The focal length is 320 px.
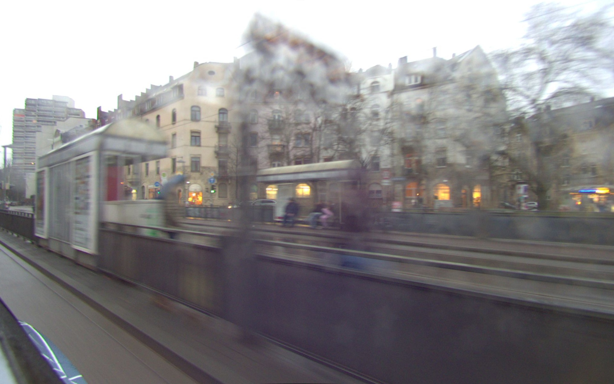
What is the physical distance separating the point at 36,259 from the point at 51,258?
12.8 inches

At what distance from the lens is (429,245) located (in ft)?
31.2

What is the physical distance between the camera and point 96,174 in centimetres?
590

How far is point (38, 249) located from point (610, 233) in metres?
15.7

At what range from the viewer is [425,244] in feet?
31.5

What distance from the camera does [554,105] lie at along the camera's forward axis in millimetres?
17569

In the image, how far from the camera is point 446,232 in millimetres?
11012

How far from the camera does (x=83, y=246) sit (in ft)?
20.1

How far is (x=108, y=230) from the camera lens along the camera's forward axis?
18.4ft

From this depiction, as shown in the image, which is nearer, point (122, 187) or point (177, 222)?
point (177, 222)

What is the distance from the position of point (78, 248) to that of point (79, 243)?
0.12 meters

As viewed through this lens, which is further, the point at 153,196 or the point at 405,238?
the point at 405,238

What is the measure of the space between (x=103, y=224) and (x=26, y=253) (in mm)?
4625

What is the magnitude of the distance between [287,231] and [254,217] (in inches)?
170

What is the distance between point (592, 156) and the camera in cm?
5174

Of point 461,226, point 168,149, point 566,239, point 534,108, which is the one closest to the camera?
point 168,149

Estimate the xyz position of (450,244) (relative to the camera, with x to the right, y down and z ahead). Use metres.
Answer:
(4.32, 1.51, 9.29)

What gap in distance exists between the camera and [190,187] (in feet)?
143

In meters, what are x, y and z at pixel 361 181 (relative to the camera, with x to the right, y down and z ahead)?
(0.50, -0.07, 2.66)

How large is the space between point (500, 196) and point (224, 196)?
47.3 metres

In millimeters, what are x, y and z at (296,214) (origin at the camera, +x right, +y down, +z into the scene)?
(-250, 1078, 14882)

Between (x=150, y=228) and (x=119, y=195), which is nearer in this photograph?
(x=150, y=228)

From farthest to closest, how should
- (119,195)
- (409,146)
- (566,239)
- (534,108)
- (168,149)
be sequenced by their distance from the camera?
(409,146), (534,108), (566,239), (168,149), (119,195)
